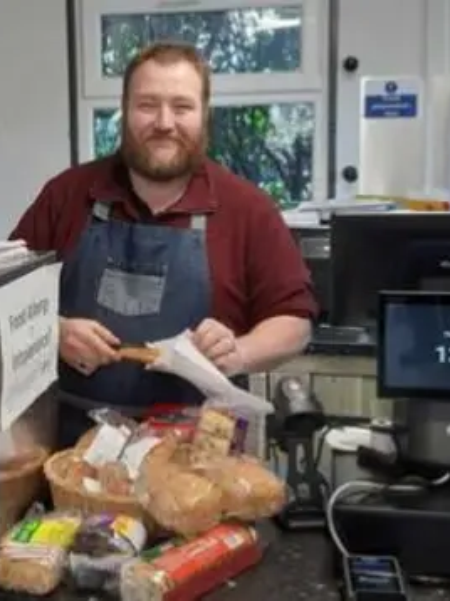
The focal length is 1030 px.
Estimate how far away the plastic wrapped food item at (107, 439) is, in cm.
152.1
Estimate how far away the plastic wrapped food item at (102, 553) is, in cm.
131.2
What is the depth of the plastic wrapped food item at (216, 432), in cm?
147.1
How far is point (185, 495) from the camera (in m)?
1.342
